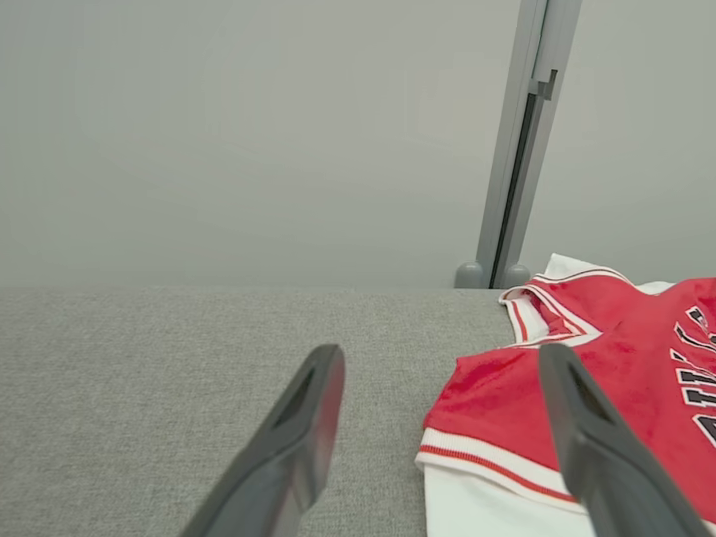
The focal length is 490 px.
Prompt: Could you check which is nearer to the camera, the surface at [304, 46] or the surface at [281, 371]?
Response: surface at [281, 371]

Prompt: Could you check which is nearer to the camera, the surface at [172, 434] or the surface at [332, 522]?
Response: surface at [332, 522]

